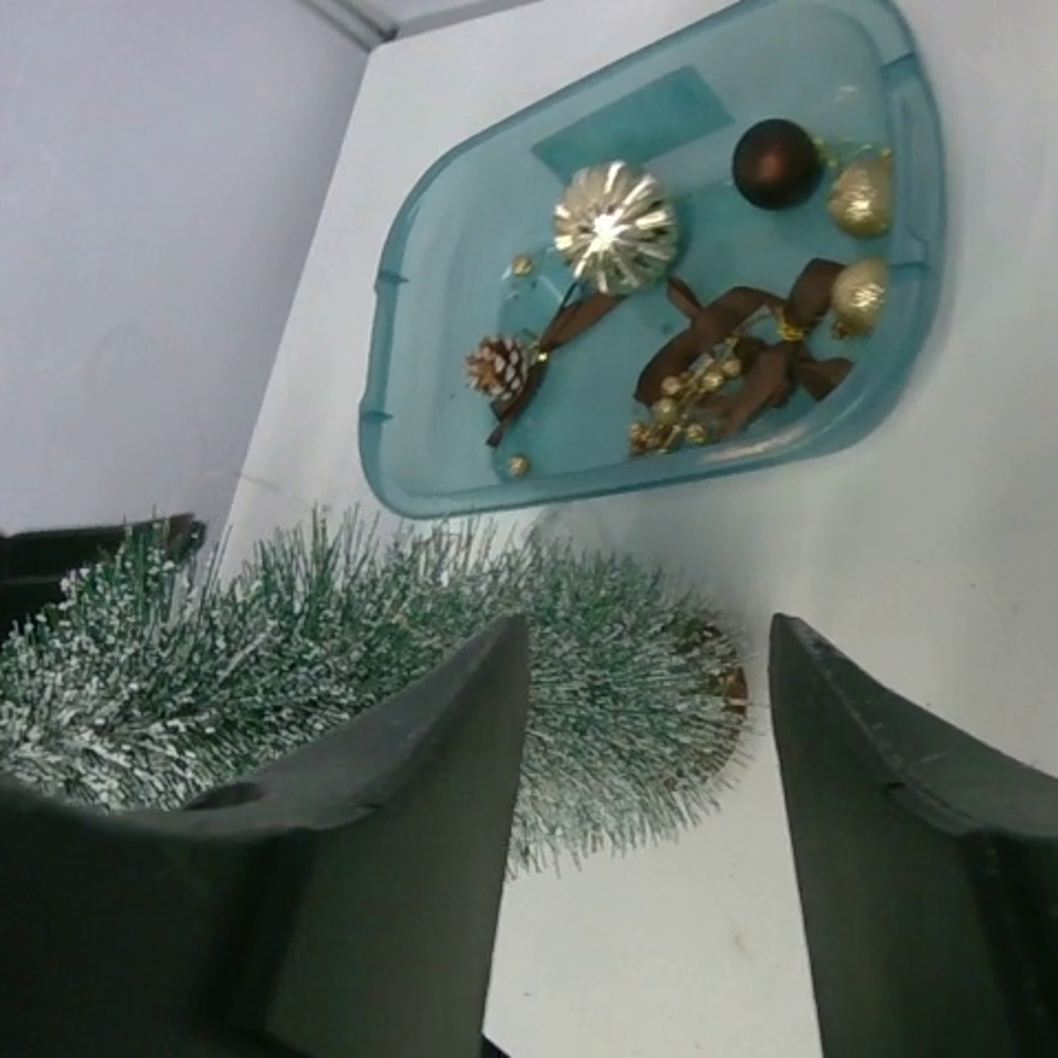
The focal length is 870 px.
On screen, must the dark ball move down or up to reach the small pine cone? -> down
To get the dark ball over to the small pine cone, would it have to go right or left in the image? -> left
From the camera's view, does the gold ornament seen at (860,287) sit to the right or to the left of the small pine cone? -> right
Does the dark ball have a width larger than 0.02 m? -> yes
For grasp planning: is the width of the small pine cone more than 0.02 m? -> yes
